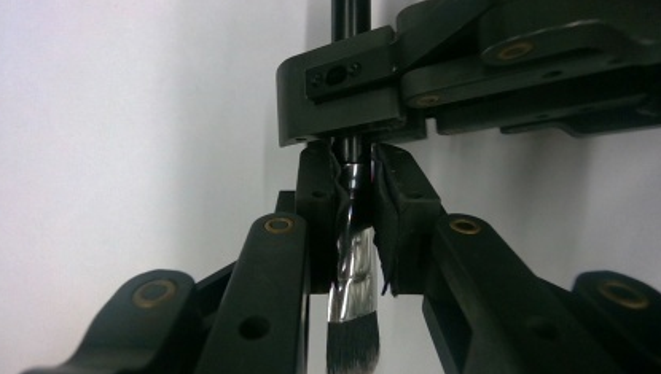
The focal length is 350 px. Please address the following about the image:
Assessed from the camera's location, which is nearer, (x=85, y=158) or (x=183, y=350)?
(x=183, y=350)

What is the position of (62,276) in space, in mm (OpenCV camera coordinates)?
(-133, 44, 170)

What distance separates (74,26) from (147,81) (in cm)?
4.2

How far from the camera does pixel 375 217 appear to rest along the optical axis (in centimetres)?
9.6

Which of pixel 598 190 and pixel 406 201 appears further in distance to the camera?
pixel 598 190

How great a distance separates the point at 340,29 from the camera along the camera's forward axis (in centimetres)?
9.1

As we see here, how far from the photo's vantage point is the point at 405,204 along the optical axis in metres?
0.077

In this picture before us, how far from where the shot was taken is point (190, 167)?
0.157 metres

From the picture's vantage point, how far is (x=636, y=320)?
0.054 metres

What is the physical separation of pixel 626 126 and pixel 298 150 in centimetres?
11.3

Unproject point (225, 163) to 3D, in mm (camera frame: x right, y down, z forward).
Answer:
(-47, -11, 155)

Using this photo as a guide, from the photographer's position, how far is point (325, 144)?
10.3 cm

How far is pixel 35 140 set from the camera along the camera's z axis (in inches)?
6.43

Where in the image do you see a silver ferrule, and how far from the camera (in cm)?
(351, 260), 9.7 cm

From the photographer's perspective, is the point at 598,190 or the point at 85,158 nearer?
the point at 598,190

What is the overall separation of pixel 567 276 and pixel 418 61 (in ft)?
0.409

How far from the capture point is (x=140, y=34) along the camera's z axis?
15.3cm

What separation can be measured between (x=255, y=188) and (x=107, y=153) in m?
0.073
